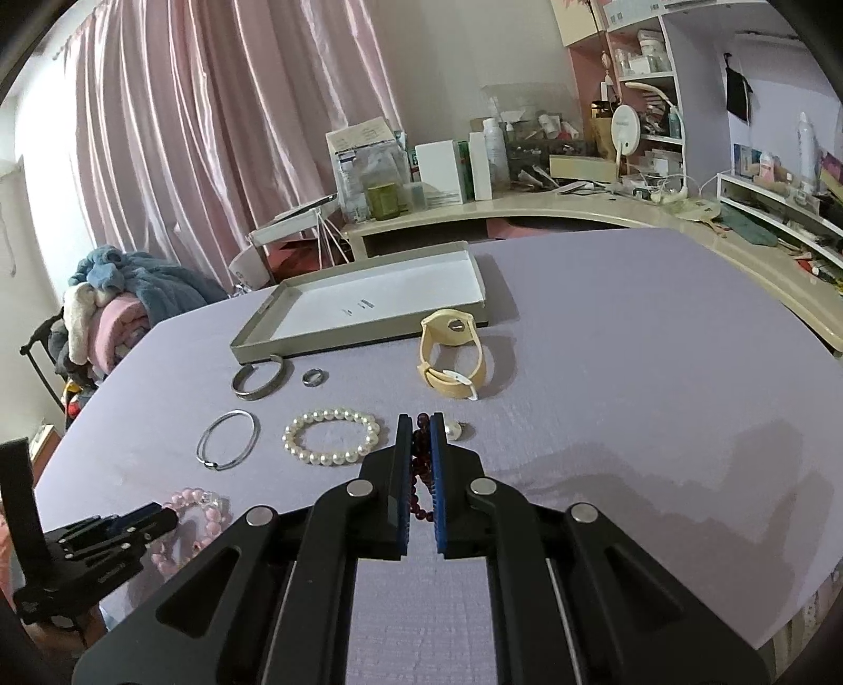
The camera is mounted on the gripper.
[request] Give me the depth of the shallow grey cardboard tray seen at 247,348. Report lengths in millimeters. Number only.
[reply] 338
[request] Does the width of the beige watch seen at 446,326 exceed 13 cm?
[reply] nope
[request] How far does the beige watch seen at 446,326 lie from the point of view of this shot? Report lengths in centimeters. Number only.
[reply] 28.3
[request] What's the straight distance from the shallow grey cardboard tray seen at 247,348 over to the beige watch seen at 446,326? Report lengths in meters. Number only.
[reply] 0.230
